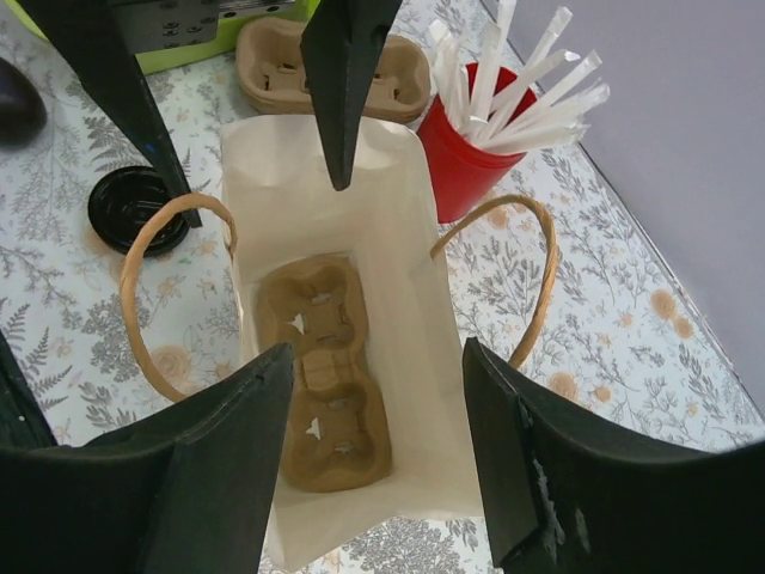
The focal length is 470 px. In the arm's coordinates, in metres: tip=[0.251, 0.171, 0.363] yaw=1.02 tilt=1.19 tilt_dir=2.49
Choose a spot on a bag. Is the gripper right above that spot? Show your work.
Bag: at (378, 224)
Going straight down, the gripper lands at: (296, 412)
Gap right in the picture ≈ 0.039 m
Gap up in the picture ≈ 0.127 m
Picture right, in the arm's axes = (cos(yaw), sin(yaw)) = (cos(1.02), sin(1.02)) = (0.523, 0.852)
Picture up, in the arm's axes = (-sin(yaw), cos(yaw)) = (-0.852, 0.523)
Move = gap right × picture right + gap up × picture up = 0.039 × (0.523, 0.852) + 0.127 × (-0.852, 0.523) = (-0.088, 0.100) m
Target = tip + move = (0.251, 0.171) + (-0.088, 0.100) = (0.163, 0.271) m
Length of the move = √((-0.088)² + 0.100²) = 0.133 m
Lined up (within 0.02 m)? 0.133 ≥ 0.02, so no
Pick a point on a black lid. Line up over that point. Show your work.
Black lid: at (128, 194)
Going straight down, the gripper lands at: (296, 412)
Gap right in the picture ≈ -0.180 m
Gap up in the picture ≈ 0.203 m
Picture right, in the arm's axes = (cos(yaw), sin(yaw)) = (cos(1.02), sin(1.02)) = (0.523, 0.852)
Picture up, in the arm's axes = (-sin(yaw), cos(yaw)) = (-0.852, 0.523)
Move = gap right × picture right + gap up × picture up = -0.180 × (0.523, 0.852) + 0.203 × (-0.852, 0.523) = (-0.267, -0.047) m
Target = tip + move = (0.251, 0.171) + (-0.267, -0.047) = (-0.016, 0.124) m
Length of the move = √((-0.267)² + (-0.047)²) = 0.271 m
Lined up to begin with (within 0.02 m)? 0.271 ≥ 0.02, so no
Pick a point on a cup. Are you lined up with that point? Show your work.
Cup: at (466, 172)
Going straight down, the gripper lands at: (296, 412)
Gap right in the picture ≈ 0.141 m
Gap up in the picture ≈ 0.224 m
Picture right, in the arm's axes = (cos(yaw), sin(yaw)) = (cos(1.02), sin(1.02)) = (0.523, 0.852)
Picture up, in the arm's axes = (-sin(yaw), cos(yaw)) = (-0.852, 0.523)
Move = gap right × picture right + gap up × picture up = 0.141 × (0.523, 0.852) + 0.224 × (-0.852, 0.523) = (-0.117, 0.237) m
Target = tip + move = (0.251, 0.171) + (-0.117, 0.237) = (0.134, 0.408) m
Length of the move = √((-0.117)² + 0.237²) = 0.264 m
Lined up (within 0.02 m)? 0.264 ≥ 0.02, so no
